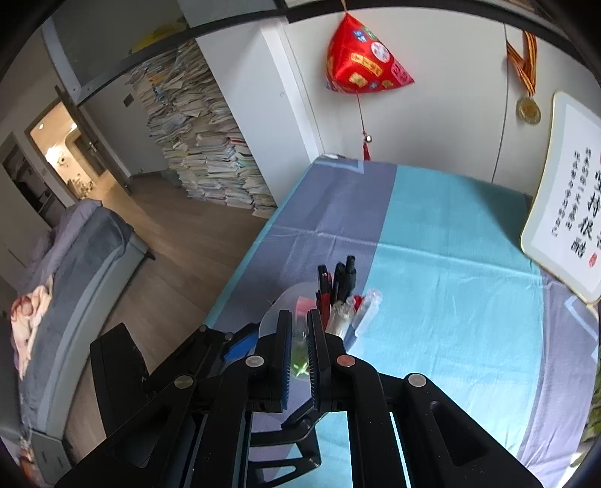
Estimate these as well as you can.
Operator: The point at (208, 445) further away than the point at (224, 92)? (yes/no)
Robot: no
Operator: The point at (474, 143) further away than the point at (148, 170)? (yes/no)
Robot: no
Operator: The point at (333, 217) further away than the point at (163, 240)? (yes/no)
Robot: no
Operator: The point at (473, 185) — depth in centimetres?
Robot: 29.9 centimeters
